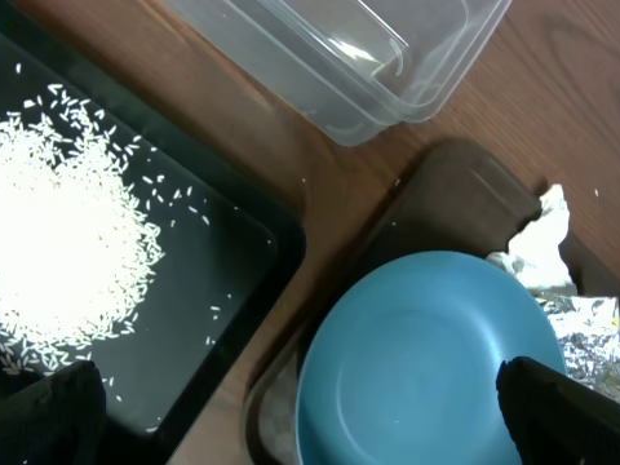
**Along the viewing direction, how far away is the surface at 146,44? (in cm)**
29.0

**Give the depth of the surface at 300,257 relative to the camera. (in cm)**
28.9

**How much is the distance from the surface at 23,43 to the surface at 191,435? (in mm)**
276

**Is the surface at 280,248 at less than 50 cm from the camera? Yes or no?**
yes

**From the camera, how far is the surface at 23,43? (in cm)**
26.1

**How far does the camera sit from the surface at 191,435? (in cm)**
27.1

